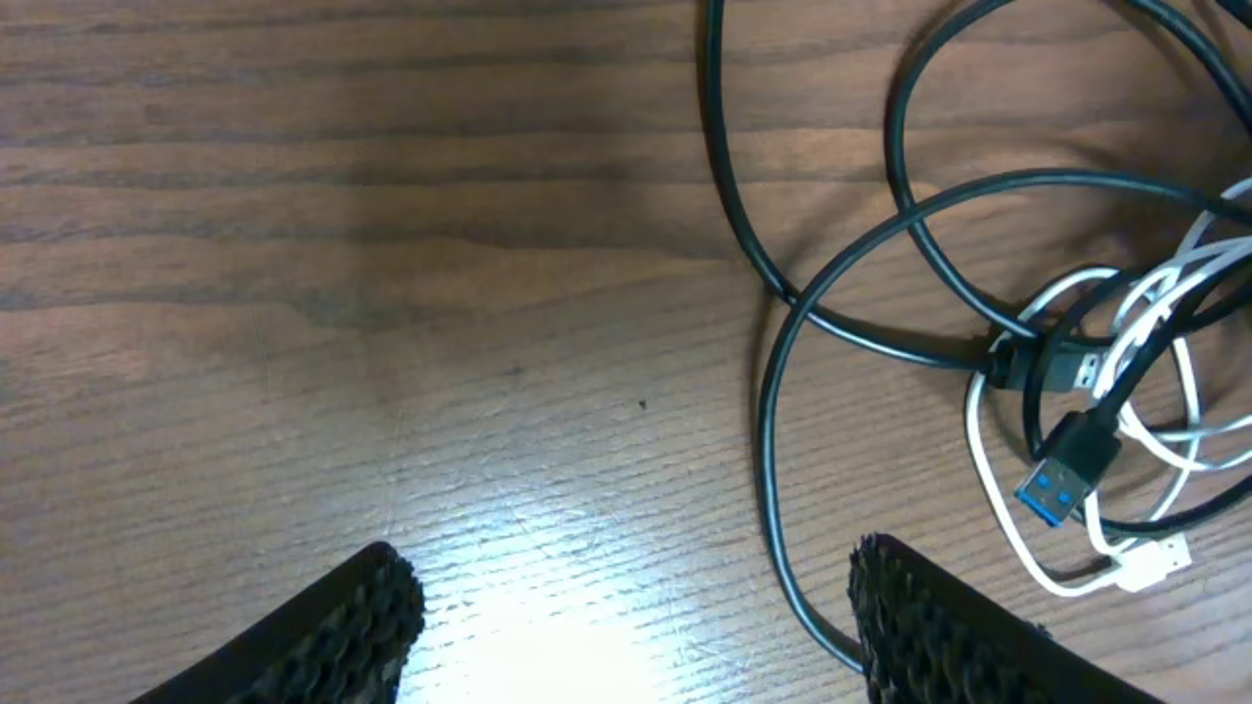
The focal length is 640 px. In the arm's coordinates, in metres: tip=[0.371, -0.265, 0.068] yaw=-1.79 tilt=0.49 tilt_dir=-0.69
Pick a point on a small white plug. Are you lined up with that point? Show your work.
Small white plug: at (1162, 560)
Where the gripper would land: (560, 476)
Offset right in the picture ≈ 0.204 m
Offset up in the picture ≈ -0.037 m
Picture right, in the arm's axes = (cos(yaw), sin(yaw)) = (cos(-1.79), sin(-1.79)) = (-0.217, -0.976)
Picture up, in the arm's axes = (-sin(yaw), cos(yaw)) = (0.976, -0.217)
Move = offset right × picture right + offset up × picture up = 0.204 × (-0.217, -0.976) + (-0.037) × (0.976, -0.217) = (-0.080, -0.191) m
Goal = tip + move = (0.371, -0.265) + (-0.080, -0.191) = (0.291, -0.456) m
Distance to move = √((-0.080)² + (-0.191)²) = 0.207 m
Lined up (within 0.02 m)? 0.207 ≥ 0.02, so no
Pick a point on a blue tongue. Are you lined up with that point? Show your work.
Blue tongue: at (1039, 507)
Where the gripper would land: (560, 476)
Offset right in the picture ≈ 0.131 m
Offset up in the picture ≈ -0.010 m
Picture right, in the arm's axes = (cos(yaw), sin(yaw)) = (cos(-1.79), sin(-1.79)) = (-0.217, -0.976)
Picture up, in the arm's axes = (-sin(yaw), cos(yaw)) = (0.976, -0.217)
Move = offset right × picture right + offset up × picture up = 0.131 × (-0.217, -0.976) + (-0.010) × (0.976, -0.217) = (-0.038, -0.126) m
Goal = tip + move = (0.371, -0.265) + (-0.038, -0.126) = (0.333, -0.391) m
Distance to move = √((-0.038)² + (-0.126)²) = 0.132 m
Lined up (within 0.02 m)? 0.132 ≥ 0.02, so no
